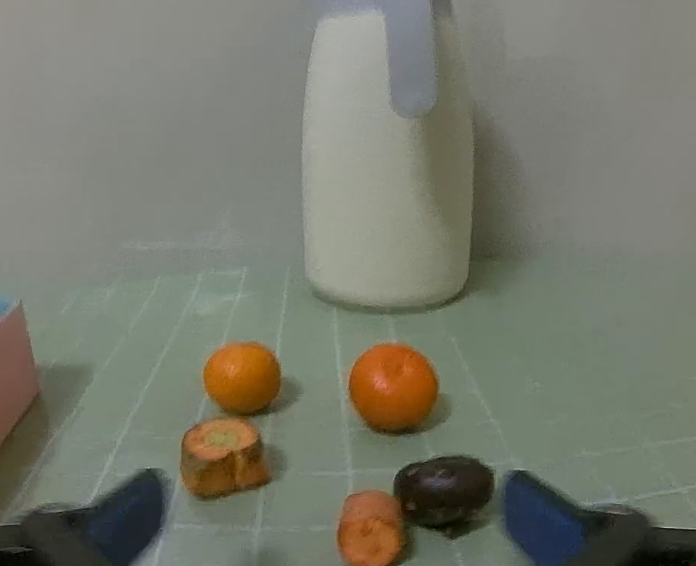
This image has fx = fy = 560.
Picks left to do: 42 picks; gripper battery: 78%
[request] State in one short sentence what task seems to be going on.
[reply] A gripper seems to be getting ready to pick up one of the small items on the green surface.
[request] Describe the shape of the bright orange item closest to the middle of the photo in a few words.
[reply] Round, slightly flattened sphere
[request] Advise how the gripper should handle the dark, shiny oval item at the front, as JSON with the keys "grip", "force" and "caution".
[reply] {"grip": "close the fingers across its narrower side", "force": "gentle", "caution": "its smooth, rounded surface may slip or roll, and another item sits right beside it"}
[request] What's the distance to the jug located at [386, 181] from the camera position in inches? Round it. Write numbers in words.
[reply] Fourteen inches
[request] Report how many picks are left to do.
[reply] There are 42 picks left to do.
